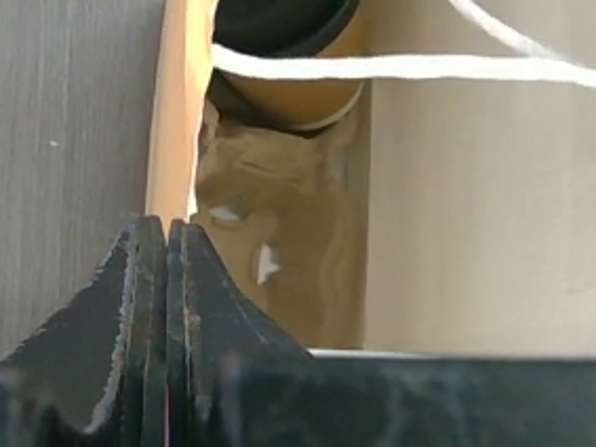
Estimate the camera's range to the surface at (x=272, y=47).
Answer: 34.3 cm
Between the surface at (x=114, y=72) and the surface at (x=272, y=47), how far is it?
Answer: 14.1 cm
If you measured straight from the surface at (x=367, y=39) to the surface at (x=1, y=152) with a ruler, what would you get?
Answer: 20.1 cm
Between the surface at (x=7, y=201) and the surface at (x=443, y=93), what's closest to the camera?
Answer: The surface at (x=443, y=93)
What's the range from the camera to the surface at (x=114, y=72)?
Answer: 45.0 cm
